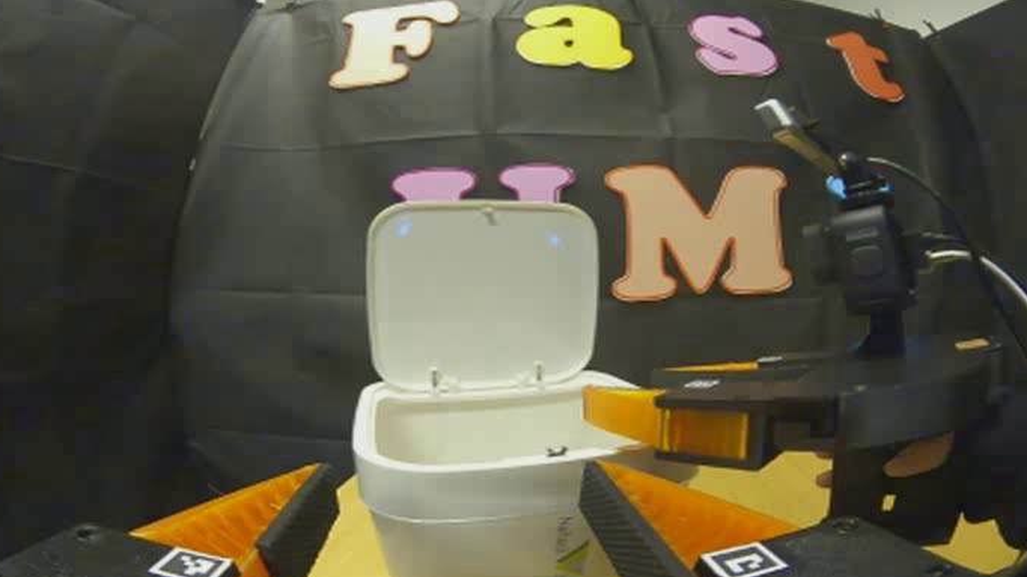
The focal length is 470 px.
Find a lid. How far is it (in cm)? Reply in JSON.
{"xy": [484, 268], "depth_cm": 39.0}
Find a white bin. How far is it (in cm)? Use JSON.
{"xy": [478, 442], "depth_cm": 38.9}
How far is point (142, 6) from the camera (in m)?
0.611
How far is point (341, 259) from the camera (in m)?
0.846
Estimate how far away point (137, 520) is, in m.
0.615
